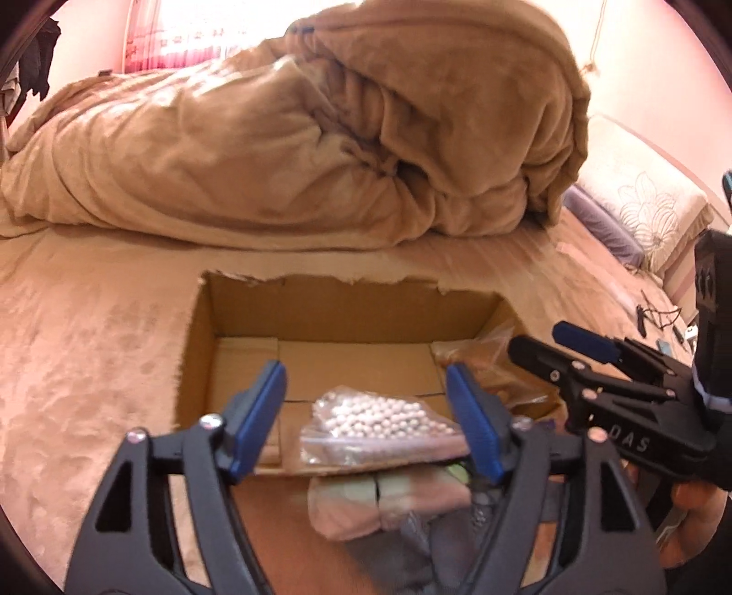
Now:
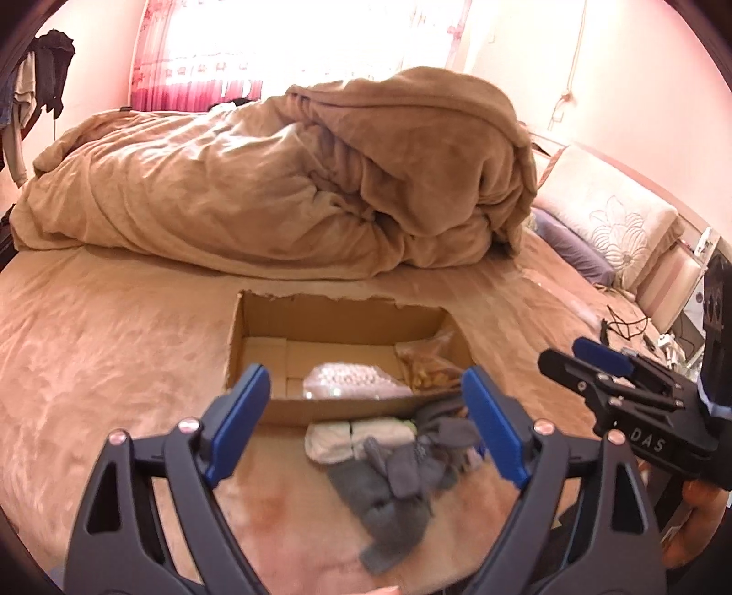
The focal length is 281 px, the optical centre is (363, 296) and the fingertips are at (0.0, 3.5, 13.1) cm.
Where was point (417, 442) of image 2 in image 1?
[474, 505]
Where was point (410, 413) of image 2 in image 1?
[461, 457]
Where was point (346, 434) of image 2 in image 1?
[371, 498]
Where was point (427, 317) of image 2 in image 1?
[476, 306]
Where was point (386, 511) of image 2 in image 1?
[426, 591]
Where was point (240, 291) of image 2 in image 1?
[204, 275]
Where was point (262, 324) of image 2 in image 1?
[240, 319]
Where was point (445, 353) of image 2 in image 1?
[504, 360]
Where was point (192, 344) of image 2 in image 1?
[152, 348]
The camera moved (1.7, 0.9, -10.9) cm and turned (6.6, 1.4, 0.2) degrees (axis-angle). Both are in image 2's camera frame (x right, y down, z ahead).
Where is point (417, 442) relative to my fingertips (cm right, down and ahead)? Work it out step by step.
Match in image 1: (474, 505)
Lens distortion: too large to triangulate
Depth by eye: about 21.5 cm
Right of the camera: about 4.6 cm
Down from the camera: about 12.6 cm
From the fingertips = (right, down, depth) - fingertips = (4.6, 12.6, 21.5) - (0.0, 3.5, 13.1) = (4.6, 9.1, 8.4) cm
Between the fingers? no
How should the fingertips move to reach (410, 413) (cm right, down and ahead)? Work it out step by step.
Match in image 1: (461, 457)
Lens distortion: too large to triangulate
Depth by eye: about 24.9 cm
Right of the camera: about 4.4 cm
Down from the camera: about 11.1 cm
From the fingertips = (right, down, depth) - fingertips = (4.4, 11.1, 24.9) - (0.0, 3.5, 13.1) = (4.4, 7.6, 11.8) cm
Between the fingers? no
